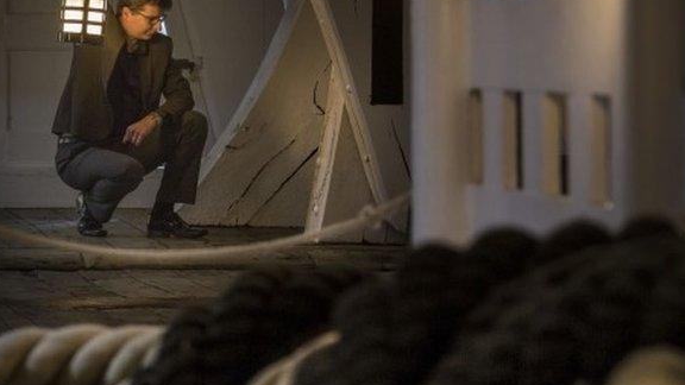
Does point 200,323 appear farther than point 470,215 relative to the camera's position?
No

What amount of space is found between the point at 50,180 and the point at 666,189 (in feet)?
48.1

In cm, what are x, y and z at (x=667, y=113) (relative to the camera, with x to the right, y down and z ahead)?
(47, -11, 308)

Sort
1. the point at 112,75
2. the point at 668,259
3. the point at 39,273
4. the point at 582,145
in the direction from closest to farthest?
the point at 668,259 → the point at 582,145 → the point at 39,273 → the point at 112,75

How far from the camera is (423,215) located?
3577 millimetres

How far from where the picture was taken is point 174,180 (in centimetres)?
1499

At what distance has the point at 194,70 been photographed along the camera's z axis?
1642cm

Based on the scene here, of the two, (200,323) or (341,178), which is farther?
(341,178)

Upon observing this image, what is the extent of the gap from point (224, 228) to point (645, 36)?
1279cm

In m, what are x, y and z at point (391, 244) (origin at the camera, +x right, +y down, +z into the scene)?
(0.33, 0.35, 14.52)

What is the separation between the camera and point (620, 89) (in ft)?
10.2

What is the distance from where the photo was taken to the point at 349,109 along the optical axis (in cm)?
1449

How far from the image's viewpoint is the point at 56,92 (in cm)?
1748

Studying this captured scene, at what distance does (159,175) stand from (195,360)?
49.6 feet

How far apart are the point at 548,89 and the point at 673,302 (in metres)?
1.27

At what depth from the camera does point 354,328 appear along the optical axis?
2322 mm

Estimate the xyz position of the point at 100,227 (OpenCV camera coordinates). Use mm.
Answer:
(-1703, 247, 14978)

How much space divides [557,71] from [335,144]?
37.1 ft

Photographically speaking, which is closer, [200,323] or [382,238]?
[200,323]

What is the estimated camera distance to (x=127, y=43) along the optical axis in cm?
1508

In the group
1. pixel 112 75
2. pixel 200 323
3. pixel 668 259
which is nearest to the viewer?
pixel 668 259

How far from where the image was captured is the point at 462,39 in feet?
11.7

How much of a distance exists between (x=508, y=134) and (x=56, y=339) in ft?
2.67
